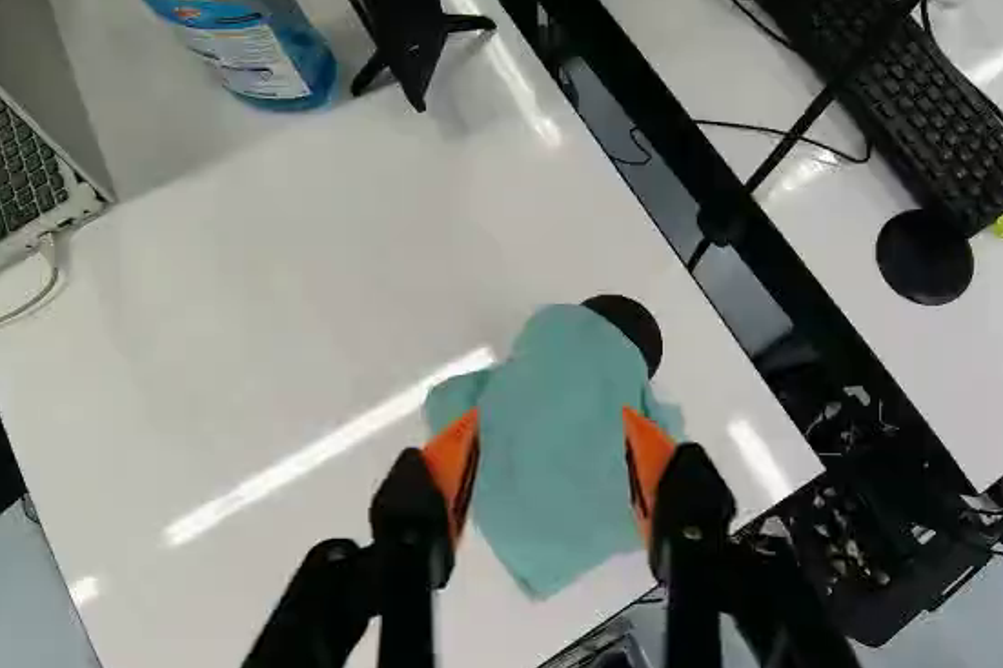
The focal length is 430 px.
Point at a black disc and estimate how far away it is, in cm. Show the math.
Position in the image: (630, 324)
Edge pixels: (602, 295), (661, 357)
Size in pixels = sqrt((661 - 602)**2 + (357 - 295)**2) = 86 px
True size ~ 7.6 cm
Distance from the camera = focal length * true size / size in pixels = 430 * 7.6 / 86 = 38.0 cm
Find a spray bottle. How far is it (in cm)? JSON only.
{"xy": [264, 42], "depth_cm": 34.2}
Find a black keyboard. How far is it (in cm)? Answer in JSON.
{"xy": [881, 70], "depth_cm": 39.2}
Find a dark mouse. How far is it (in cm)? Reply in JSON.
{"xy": [925, 257], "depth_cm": 39.3}
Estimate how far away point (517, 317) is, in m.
0.390
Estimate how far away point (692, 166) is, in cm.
42.7
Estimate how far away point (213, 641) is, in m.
0.344
